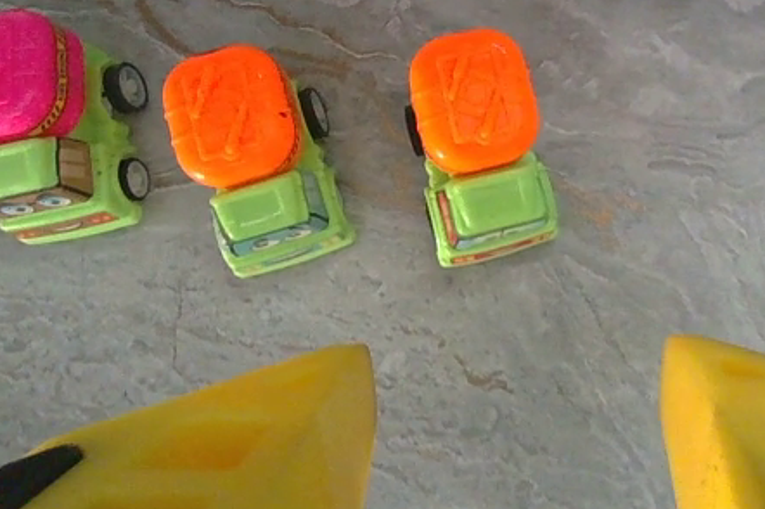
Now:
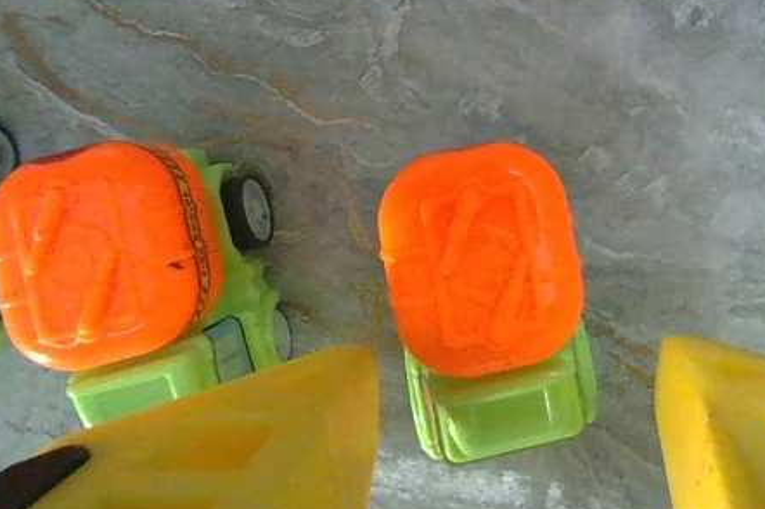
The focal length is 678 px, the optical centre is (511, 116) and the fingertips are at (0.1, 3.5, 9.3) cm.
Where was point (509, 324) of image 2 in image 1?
[493, 130]
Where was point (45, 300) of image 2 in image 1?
[204, 134]
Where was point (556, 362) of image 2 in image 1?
[525, 162]
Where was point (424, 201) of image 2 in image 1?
[438, 57]
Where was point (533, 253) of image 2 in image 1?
[506, 88]
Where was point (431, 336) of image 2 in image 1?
[444, 137]
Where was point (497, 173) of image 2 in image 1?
[483, 43]
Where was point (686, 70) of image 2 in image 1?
[605, 6]
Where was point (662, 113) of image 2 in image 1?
[591, 36]
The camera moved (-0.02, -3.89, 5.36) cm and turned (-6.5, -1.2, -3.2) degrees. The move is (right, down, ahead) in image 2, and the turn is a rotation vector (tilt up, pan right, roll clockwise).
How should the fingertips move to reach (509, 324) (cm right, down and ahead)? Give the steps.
Match in image 1: (493, 130)
Lens distortion: small
Without the rotation = (493, 130) rotated by (6.5, 1.2, 3.2) degrees = (509, 52)
Parallax in y = 52 - 324 = -272 px
Pixels from centre = 52 - 116 = -64 px
Depth = (focal length · move down - pixels from centre · move ahead) / parallax = (678 · (-3.89) - (-64) · 5.36) / (-272) = (-2637.42 - (-343.04)) / (-272) = -2294.38 / (-272) = 8.4 cm
Right of the camera = (x - centre x) · depth / focal length = (509 - 511) · 8.4 / 678 = 0.0 cm
Down from the camera = (y - centre y) · depth / focal length = (324 - 116) · 8.4 / 678 = 2.6 cm
From the fingertips = (right, down, depth) - fingertips = (0.0, 2.6, 8.4) - (0.1, 3.5, 9.3) = (-0.1, -0.9, -0.9) cm
Would closing now pinch that exact spot? maybe
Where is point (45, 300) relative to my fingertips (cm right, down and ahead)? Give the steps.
Match in image 1: (204, 134)
Lens distortion: small
Without the rotation = (204, 134) rotated by (6.5, 1.2, 3.2) degrees = (221, 40)
Parallax in y = 40 - 300 = -260 px
Pixels from centre = 40 - 116 = -76 px
Depth = (focal length · move down - pixels from centre · move ahead) / parallax = (678 · (-3.89) - (-76) · 5.36) / (-260) = (-2637.42 - (-407.36)) / (-260) = -2230.06 / (-260) = 8.6 cm
Right of the camera = (x - centre x) · depth / focal length = (45 - 511) · 8.6 / 678 = -5.9 cm
Down from the camera = (y - centre y) · depth / focal length = (300 - 116) · 8.6 / 678 = 2.3 cm
From the fingertips = (right, down, depth) - fingertips = (-5.9, 2.3, 8.6) - (0.1, 3.5, 9.3) = (-6.0, -1.2, -0.7) cm
Would closing now pinch that exact spot? no
